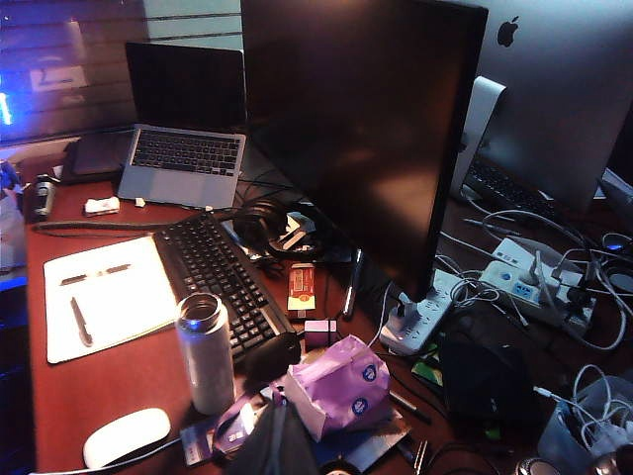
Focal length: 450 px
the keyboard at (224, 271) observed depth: 91.4 cm.
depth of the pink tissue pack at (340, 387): 64.2 cm.
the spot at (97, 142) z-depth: 139.8 cm.
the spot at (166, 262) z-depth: 95.5 cm.
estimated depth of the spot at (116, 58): 136.5 cm.
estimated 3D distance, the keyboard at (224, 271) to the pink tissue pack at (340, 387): 38.2 cm.
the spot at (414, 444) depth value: 65.4 cm.
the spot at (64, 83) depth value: 134.5 cm.
